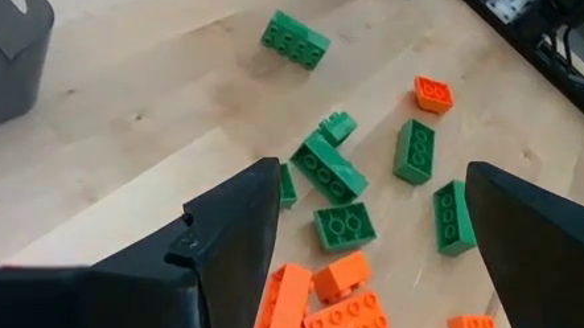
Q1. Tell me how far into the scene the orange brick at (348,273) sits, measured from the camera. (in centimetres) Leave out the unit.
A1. 30.8

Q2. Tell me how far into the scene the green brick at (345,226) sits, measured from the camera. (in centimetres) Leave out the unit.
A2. 34.5

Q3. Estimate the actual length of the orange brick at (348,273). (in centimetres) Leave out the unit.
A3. 4.2

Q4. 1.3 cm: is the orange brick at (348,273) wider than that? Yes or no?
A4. Yes.

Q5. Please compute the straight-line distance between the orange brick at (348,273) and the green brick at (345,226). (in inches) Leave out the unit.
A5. 1.7

